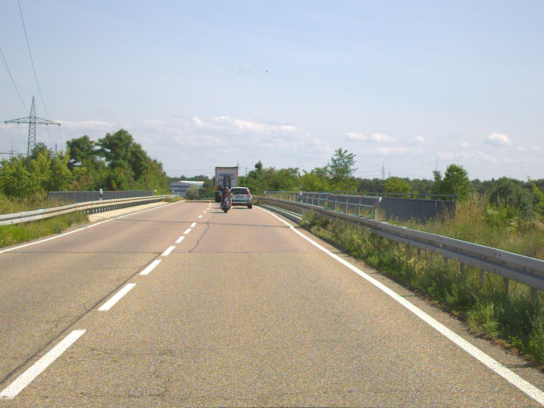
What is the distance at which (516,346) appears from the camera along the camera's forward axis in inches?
427

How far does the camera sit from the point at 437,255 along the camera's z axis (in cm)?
1935

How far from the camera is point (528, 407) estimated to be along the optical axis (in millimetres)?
8250

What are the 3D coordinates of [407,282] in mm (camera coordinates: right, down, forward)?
(2142, 1229, 18387)

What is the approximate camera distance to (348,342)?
1152cm

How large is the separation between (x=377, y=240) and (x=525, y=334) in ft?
43.7

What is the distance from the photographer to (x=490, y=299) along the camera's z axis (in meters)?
13.4

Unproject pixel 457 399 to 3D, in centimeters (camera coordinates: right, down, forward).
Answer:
(135, 142, 852)

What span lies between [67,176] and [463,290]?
66043 mm

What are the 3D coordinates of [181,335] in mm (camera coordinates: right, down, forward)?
(-938, 1362, 12123)

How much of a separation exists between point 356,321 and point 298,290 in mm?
3991

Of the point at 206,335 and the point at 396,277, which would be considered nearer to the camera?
the point at 206,335

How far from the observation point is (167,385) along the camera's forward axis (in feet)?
30.0

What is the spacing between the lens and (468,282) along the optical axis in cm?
1554

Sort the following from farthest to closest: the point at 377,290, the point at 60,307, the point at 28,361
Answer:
1. the point at 377,290
2. the point at 60,307
3. the point at 28,361

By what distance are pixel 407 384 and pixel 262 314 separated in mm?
5138

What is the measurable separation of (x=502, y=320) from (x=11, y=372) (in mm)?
5038

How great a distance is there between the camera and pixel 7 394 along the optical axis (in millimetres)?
8671

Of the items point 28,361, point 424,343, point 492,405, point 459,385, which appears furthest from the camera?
point 424,343

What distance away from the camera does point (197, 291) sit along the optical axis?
1736 cm

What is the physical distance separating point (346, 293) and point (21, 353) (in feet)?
22.2

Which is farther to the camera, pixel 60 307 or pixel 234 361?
pixel 60 307

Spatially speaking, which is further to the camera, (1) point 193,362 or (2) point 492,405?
(1) point 193,362
